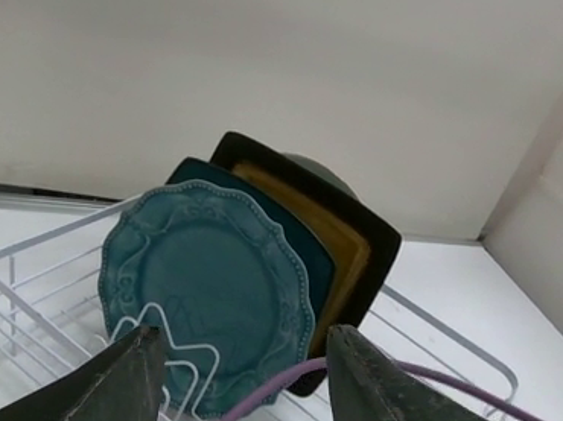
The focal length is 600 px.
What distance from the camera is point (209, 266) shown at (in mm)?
488

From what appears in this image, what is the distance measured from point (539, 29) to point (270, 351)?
664 mm

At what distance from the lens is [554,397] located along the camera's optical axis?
0.765 m

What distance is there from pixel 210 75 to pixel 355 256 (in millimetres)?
329

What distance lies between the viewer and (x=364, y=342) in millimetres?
126

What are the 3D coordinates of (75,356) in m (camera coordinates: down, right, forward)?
(0.135, -0.191, 0.535)

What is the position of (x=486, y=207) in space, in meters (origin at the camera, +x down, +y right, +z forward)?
(-0.004, 0.364, 1.073)

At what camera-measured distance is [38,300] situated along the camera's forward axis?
57.5cm

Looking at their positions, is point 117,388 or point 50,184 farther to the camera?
point 50,184

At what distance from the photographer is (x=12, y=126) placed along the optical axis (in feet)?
2.198

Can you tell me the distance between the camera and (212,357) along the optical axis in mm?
489

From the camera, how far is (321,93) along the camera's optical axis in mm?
803

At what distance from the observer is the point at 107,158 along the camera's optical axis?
0.738 meters

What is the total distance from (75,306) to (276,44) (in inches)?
15.21

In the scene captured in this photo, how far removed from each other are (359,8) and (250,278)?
42.7 centimetres

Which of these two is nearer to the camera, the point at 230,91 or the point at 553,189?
the point at 230,91

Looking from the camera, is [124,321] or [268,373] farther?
[124,321]

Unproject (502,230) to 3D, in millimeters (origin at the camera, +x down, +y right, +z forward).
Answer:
(38, 405, 1099)

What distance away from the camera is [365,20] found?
0.765 metres

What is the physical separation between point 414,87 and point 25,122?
1.683ft

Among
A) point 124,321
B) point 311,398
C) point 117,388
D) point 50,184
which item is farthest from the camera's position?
point 50,184

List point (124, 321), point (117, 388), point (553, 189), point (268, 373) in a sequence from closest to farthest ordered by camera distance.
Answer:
1. point (117, 388)
2. point (268, 373)
3. point (124, 321)
4. point (553, 189)

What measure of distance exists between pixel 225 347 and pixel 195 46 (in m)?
0.372
